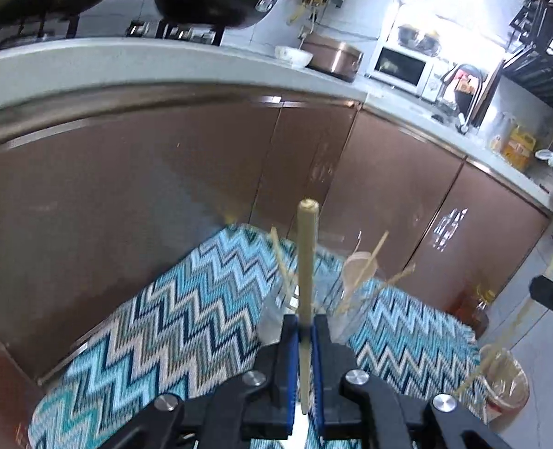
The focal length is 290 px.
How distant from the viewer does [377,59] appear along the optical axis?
132.8cm

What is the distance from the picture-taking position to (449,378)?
37.1cm

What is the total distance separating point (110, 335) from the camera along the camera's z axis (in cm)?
30.8

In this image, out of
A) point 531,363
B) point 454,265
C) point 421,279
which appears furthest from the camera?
point 421,279

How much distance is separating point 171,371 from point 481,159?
43.32 inches

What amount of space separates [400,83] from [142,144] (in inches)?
57.74

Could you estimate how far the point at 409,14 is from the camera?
1.178 meters

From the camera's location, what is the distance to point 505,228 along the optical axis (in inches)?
33.27

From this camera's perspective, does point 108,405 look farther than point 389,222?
No

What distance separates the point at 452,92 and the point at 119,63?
1523mm

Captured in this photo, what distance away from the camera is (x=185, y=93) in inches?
12.45

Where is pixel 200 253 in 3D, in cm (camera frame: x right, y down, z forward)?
(-13.9, 5.0, 50.0)

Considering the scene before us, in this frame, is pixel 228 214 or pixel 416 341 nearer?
pixel 416 341

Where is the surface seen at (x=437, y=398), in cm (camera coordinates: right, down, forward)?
(4.3, 4.7, 5.7)

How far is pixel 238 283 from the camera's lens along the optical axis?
0.466 m

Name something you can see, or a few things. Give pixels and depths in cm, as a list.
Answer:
- zigzag mat (162, 329): 35.0 cm
- wooden-handled utensil (306, 269): 9.2 cm

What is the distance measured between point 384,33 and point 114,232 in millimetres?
1637

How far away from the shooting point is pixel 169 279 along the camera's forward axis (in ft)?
1.407
